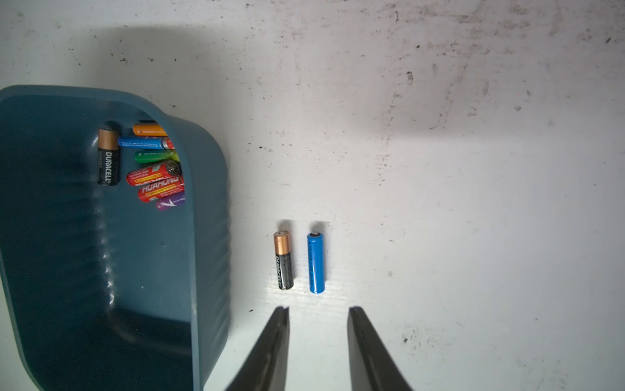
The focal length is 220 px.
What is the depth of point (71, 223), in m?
0.203
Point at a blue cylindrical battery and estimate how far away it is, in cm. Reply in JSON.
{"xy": [315, 238], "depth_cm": 18.3}
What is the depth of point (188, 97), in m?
0.188
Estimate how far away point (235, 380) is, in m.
0.061
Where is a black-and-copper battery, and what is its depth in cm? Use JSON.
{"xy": [281, 237], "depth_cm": 18.7}
